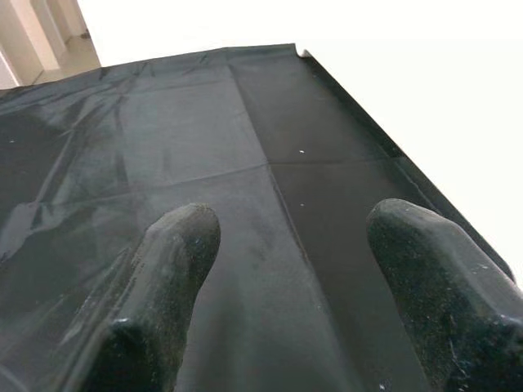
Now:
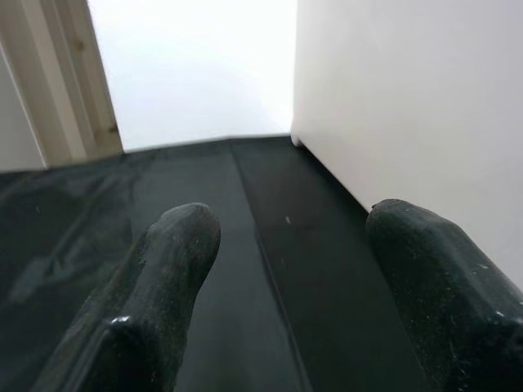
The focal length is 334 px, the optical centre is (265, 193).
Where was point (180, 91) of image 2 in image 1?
out of view
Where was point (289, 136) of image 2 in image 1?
[293, 45]
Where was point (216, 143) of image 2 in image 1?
[210, 54]
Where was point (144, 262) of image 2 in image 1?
on the gripper
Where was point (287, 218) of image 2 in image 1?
[301, 151]
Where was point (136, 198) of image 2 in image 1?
[124, 126]
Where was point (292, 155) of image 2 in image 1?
[299, 69]
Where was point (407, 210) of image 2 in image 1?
on the gripper
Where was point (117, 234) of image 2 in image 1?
[108, 172]
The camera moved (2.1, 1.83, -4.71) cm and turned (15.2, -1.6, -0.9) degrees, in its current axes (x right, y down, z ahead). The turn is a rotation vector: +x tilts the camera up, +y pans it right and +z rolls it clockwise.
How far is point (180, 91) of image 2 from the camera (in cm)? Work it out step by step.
Same point in image 1: out of view, so can't triangulate
Depth ≈ 58.3 cm
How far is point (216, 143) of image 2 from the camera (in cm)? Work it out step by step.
Same point in image 1: (210, 54)
Lens distortion: small
Corrected for the turn = (210, 54) rotated by (-15.2, 1.6, 0.9) degrees = (224, 149)
Shift in x = 224 - 216 = 8 px, too small to triangulate
Depth ≈ 61.8 cm
